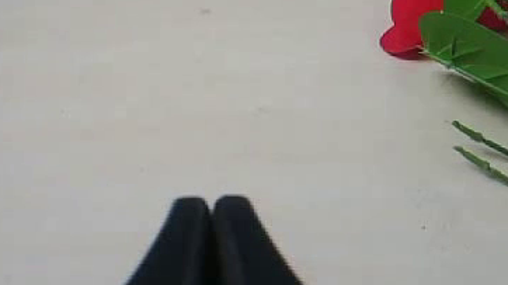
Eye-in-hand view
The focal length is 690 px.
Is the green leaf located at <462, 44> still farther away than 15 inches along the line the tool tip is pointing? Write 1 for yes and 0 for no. 0
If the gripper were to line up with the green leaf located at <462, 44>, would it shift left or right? right
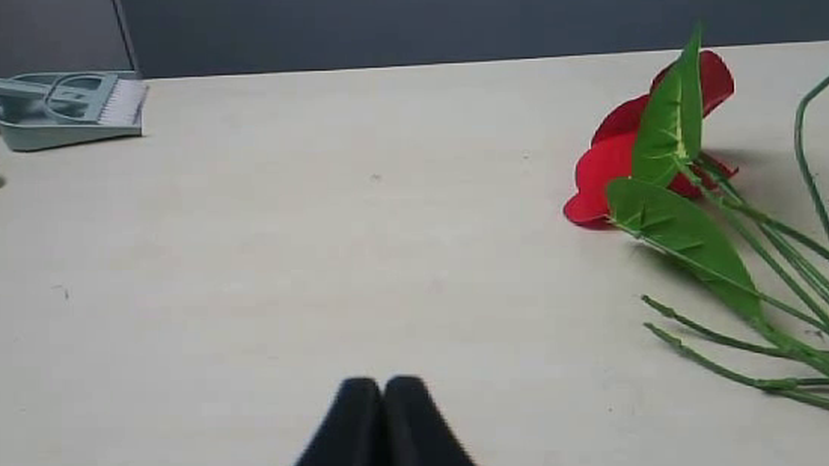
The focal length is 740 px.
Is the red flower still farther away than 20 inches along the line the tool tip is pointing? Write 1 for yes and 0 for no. 0
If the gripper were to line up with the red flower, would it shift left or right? right
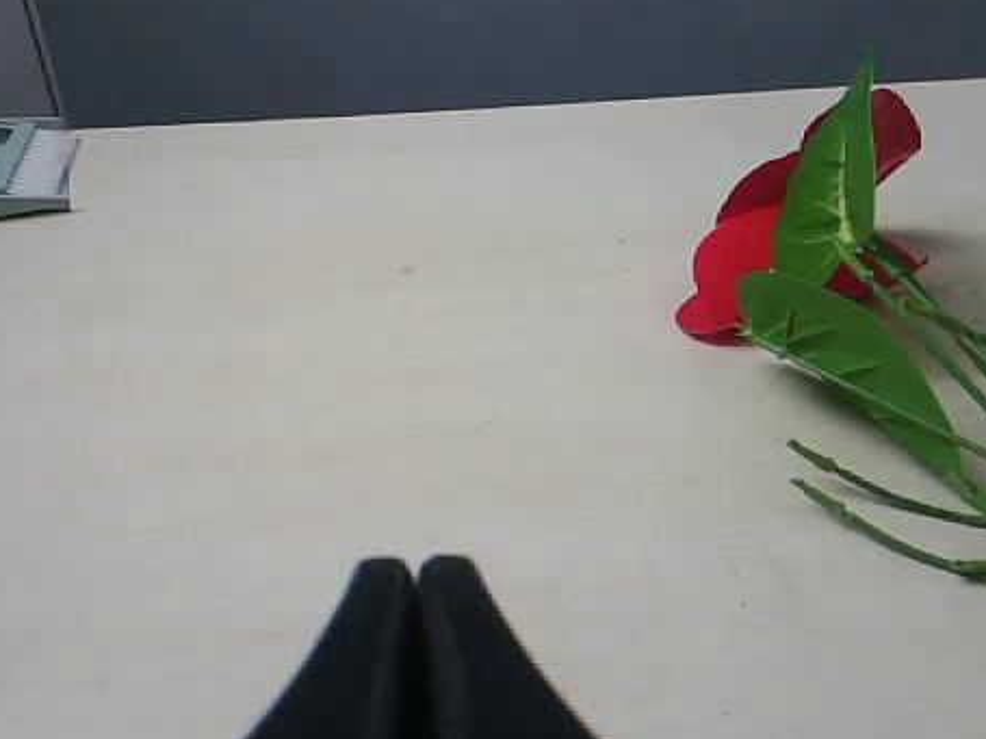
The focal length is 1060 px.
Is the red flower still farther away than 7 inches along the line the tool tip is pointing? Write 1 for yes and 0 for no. 1
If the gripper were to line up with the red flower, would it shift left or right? right
